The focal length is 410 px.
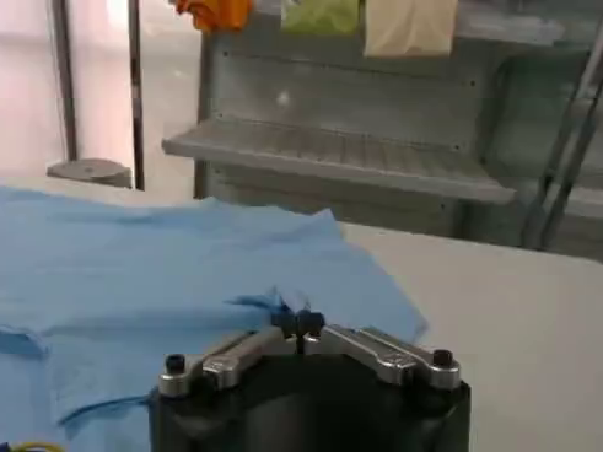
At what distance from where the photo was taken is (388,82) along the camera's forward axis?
1297 mm

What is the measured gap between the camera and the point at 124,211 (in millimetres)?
474

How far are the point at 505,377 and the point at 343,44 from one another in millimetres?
1174

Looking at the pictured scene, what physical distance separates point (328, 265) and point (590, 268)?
12.99 inches

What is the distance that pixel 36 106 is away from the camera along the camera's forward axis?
1748 millimetres

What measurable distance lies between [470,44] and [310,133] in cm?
53.7

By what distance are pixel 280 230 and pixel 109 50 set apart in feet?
4.94

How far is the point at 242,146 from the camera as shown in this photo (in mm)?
1094

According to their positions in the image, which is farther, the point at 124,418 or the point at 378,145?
the point at 378,145

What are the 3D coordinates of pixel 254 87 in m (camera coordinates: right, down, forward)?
(-0.157, -0.459, 1.357)

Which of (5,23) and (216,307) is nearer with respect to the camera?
(216,307)

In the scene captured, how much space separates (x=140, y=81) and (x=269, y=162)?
1.170 feet

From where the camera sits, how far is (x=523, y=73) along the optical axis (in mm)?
1201

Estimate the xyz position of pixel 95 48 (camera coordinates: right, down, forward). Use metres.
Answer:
(-0.827, -0.710, 1.598)

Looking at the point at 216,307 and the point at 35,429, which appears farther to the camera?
the point at 216,307

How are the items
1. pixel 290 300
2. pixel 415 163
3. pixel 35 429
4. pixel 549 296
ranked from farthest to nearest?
pixel 415 163 → pixel 549 296 → pixel 290 300 → pixel 35 429

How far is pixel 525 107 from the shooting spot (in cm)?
123.2

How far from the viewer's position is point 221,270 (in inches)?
15.23

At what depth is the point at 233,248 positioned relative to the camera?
429 mm

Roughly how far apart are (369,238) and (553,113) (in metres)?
1.03

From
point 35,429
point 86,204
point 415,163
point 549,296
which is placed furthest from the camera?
point 415,163

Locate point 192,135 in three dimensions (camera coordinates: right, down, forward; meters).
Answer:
(-0.313, -0.257, 1.153)

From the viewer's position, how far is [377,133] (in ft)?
4.47
